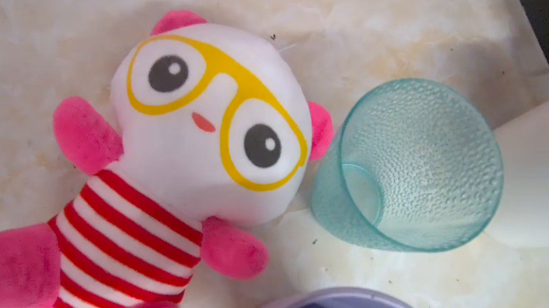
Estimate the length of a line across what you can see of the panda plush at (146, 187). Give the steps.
Actual span ≈ 12.7 cm
Edge pixels: (53, 128), (266, 264)
Span in the image = √((266 - 53)² + (264 - 128)²) = 253 px
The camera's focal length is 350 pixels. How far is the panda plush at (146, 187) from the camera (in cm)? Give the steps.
Distance = focal length · actual span / span in the image = 350 · 12.7 / 253 = 17.6 cm
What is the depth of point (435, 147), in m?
0.192
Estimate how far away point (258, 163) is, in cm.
17.9
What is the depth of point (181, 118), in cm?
16.8
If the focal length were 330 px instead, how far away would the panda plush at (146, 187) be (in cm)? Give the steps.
Distance = focal length · actual span / span in the image = 330 · 12.7 / 253 = 16.6 cm
